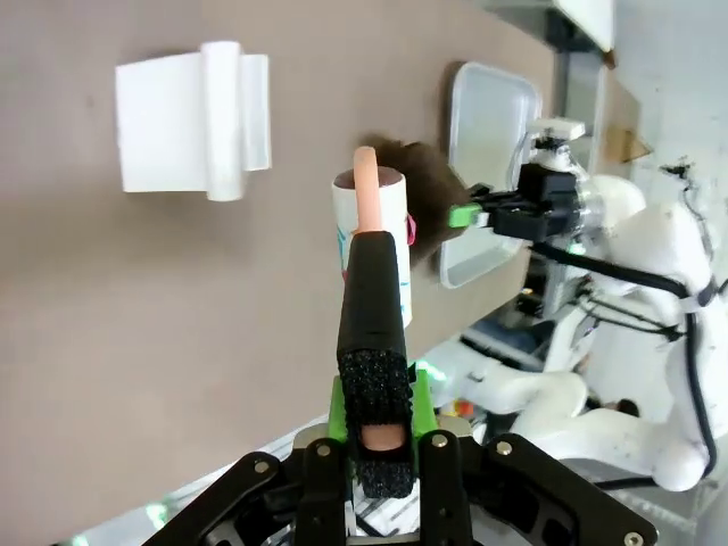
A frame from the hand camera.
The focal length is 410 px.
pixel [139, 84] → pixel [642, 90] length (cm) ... 367.5
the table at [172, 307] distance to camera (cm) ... 35.5
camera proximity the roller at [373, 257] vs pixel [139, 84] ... roller at [373, 257]
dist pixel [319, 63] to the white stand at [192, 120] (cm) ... 17.9
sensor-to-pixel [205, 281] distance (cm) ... 37.3
